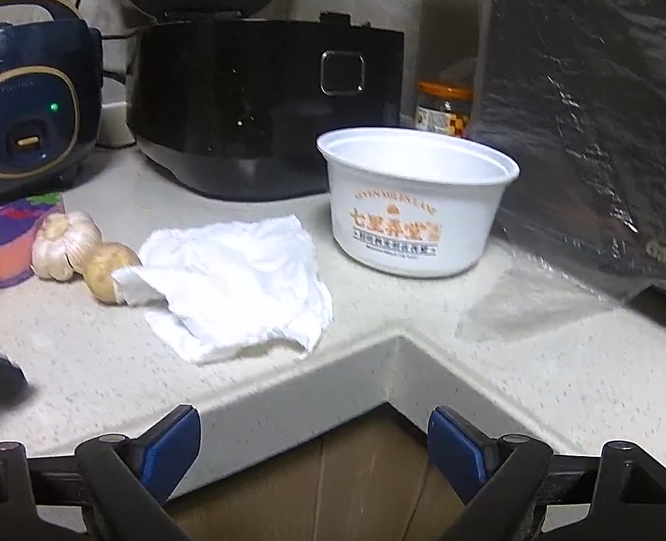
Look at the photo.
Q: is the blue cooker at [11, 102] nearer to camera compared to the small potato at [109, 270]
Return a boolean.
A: false
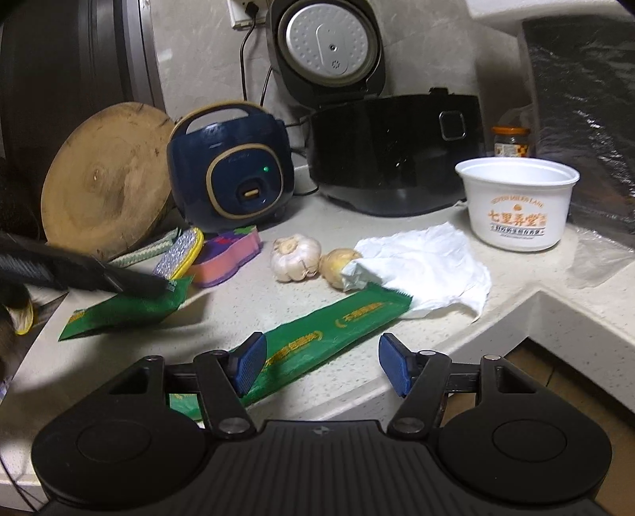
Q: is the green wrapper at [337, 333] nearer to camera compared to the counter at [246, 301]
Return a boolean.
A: true
